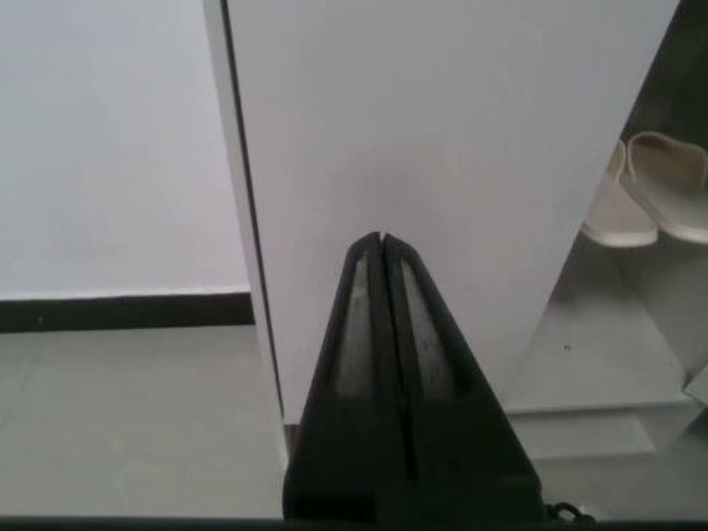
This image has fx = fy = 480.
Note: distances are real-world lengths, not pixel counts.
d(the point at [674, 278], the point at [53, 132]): 78 cm
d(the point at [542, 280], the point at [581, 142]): 13 cm
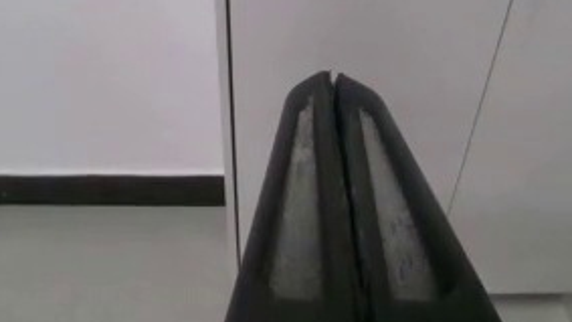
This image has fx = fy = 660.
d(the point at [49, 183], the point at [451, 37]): 77 cm
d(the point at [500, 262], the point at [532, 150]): 21 cm
